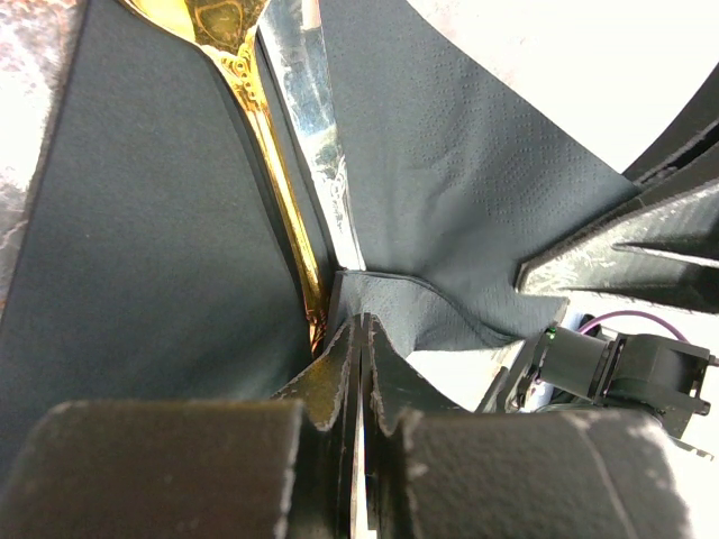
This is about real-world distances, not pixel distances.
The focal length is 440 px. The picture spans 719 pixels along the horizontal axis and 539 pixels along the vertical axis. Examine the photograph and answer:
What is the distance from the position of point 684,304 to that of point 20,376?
20.6 centimetres

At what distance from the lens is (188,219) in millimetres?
97

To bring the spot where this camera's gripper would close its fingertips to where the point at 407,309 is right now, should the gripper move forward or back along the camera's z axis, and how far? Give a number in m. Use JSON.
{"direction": "forward", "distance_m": 0.040}

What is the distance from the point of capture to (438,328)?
20.7 cm

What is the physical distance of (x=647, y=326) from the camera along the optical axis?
462 mm

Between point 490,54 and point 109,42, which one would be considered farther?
point 490,54

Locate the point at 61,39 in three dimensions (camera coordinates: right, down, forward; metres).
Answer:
(-0.049, -0.037, 0.070)

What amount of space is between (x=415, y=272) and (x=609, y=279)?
7.7 cm

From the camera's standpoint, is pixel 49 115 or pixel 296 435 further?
pixel 49 115

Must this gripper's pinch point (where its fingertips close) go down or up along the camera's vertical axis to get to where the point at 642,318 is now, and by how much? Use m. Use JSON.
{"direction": "down", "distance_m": 0.032}

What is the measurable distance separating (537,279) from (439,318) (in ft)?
0.167

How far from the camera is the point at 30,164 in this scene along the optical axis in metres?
0.072

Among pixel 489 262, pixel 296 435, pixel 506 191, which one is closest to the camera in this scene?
pixel 296 435

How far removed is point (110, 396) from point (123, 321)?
0.68 inches

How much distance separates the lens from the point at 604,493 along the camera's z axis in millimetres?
30

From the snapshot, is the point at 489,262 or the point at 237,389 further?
the point at 489,262

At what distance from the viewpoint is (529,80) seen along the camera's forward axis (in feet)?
0.812

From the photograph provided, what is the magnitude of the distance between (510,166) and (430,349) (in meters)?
0.099

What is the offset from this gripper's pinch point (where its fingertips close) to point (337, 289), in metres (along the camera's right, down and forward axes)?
(-0.007, -0.013, -0.006)

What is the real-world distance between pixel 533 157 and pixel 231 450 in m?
0.145

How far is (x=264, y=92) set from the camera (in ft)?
0.340

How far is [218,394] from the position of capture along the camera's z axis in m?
0.119

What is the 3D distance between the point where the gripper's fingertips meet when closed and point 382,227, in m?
0.038

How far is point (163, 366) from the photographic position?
4.02 inches

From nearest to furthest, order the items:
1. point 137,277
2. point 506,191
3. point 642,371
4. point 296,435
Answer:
point 296,435 < point 137,277 < point 506,191 < point 642,371

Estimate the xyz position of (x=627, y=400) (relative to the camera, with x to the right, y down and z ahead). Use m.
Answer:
(0.238, 0.117, 0.396)

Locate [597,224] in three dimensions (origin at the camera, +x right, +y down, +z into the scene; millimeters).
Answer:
(84, -17, 159)
